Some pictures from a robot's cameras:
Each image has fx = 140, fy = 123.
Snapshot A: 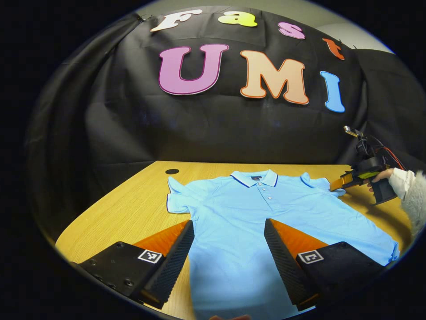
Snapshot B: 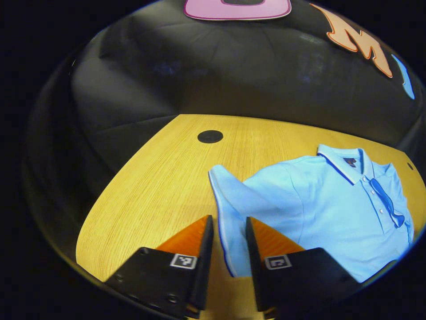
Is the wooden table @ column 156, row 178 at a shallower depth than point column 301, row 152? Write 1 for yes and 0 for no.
1
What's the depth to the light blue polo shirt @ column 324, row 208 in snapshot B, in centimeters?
13.2
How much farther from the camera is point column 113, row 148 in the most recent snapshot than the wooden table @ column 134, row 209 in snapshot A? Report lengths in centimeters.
15.6
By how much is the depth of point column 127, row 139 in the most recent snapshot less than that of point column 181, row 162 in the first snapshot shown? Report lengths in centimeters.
23.1
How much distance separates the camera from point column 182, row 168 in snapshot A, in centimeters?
56.8
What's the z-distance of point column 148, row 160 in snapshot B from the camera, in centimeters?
23.0
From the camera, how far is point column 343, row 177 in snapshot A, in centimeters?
27.7
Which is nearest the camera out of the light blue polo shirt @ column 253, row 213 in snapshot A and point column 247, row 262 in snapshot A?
point column 247, row 262 in snapshot A
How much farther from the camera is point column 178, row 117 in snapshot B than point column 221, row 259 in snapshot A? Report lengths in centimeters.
23.2
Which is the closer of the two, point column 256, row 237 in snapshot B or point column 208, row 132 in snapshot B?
point column 256, row 237 in snapshot B
